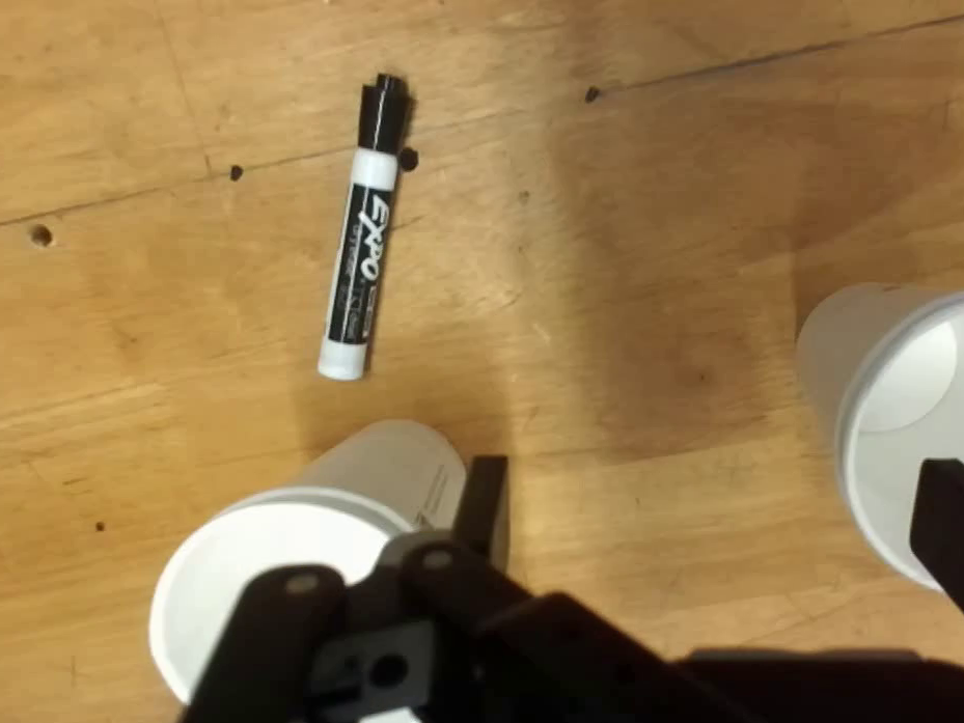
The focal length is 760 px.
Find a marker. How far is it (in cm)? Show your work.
Pixel: (386, 105)
Edges: (340, 380), (389, 76)
Apparent span = √((389 − 340)² + (380 − 76)²) = 308 px
Physical span ≈ 12.0 cm
Depth = focal length × physical span / apparent span = 760 × 12.0 / 308 = 29.6 cm
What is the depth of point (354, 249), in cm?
29.7
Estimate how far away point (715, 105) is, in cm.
29.4
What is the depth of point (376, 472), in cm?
25.6
